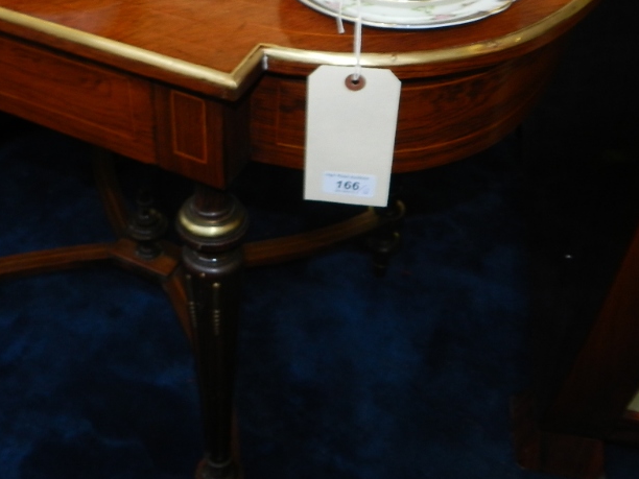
1. what is distance of the tag string near column 358, row 5 to the camera
Roughly is fine. Don't use digits.
ninety-four centimetres
2. Guess how far pixel column 266, row 118 is from the lens. Roughly is fine. Don't use digits.
one hundred centimetres
3. Determine whether the auction tag near column 350, row 135 is located at a distance greater than 120 centimetres from the camera.
no
4. Depth comparison between pixel column 251, row 346 and pixel column 43, row 31: which is farther?
pixel column 251, row 346
5. What's the depth of the saucer near column 406, row 10 in this frame? Roughly is fine. Don't use digits.
ninety-six centimetres
6. I want to know how far pixel column 313, row 31 is from the camera. Roughly is fine. Don't use digits.
ninety-seven centimetres
7. If you stretched a string from the saucer near column 406, row 10 straight to the auction tag near column 350, row 135, how long would it be? Roughly is fine. Don't use digits.
ten centimetres
8. Report the point-to-point distance between pixel column 266, row 118 and the tag string near column 358, row 5. Roughly is fine. Don't use digits.
twelve centimetres
